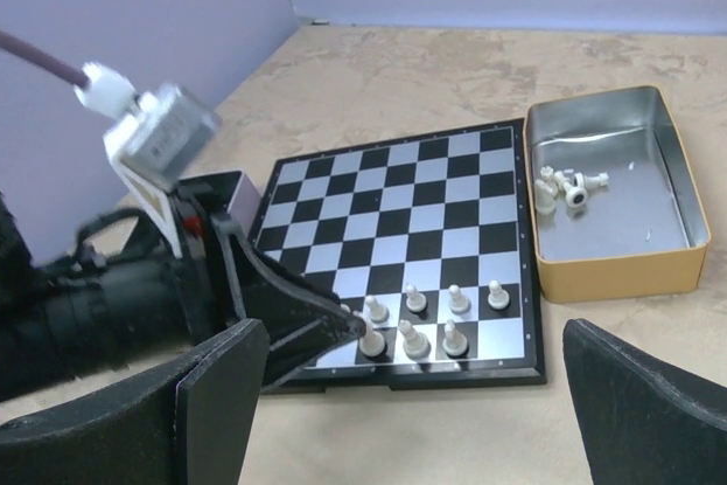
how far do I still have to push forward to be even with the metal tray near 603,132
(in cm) 32.5
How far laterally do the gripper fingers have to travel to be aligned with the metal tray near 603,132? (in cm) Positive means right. 17.7
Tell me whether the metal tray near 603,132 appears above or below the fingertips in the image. above
